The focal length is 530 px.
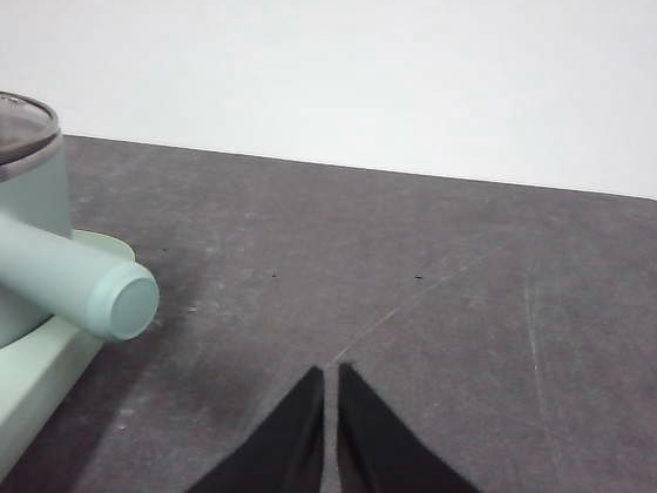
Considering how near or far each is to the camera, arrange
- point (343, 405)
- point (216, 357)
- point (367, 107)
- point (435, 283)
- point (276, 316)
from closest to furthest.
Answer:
1. point (343, 405)
2. point (216, 357)
3. point (276, 316)
4. point (435, 283)
5. point (367, 107)

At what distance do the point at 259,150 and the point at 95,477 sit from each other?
0.538 meters

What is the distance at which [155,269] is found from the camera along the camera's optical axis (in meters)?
0.439

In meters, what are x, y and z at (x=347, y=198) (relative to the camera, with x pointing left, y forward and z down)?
(-0.023, 0.626, -0.056)

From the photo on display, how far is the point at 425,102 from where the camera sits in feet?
2.268

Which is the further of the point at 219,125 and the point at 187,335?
the point at 219,125

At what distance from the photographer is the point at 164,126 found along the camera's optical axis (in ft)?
2.396

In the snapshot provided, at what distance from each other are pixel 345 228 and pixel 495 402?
25.9 centimetres

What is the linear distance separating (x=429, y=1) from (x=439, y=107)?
0.125 m

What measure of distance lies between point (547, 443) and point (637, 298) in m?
0.235

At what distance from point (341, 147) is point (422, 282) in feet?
1.040

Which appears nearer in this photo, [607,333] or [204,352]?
[204,352]

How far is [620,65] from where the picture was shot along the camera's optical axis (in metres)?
0.653

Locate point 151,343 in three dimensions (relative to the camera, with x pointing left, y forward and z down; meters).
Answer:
(0.118, 0.353, 0.065)

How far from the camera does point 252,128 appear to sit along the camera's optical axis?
0.723 metres

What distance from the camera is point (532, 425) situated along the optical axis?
32.0 cm

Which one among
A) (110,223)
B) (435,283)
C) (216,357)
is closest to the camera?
(216,357)

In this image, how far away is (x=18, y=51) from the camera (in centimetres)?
69.8

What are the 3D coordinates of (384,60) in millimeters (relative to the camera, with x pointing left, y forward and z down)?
(-70, 671, -234)

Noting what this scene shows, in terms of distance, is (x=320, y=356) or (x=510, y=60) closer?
(x=320, y=356)

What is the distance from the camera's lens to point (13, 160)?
233 mm

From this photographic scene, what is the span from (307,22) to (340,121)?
127 millimetres

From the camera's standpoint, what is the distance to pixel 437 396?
335 mm
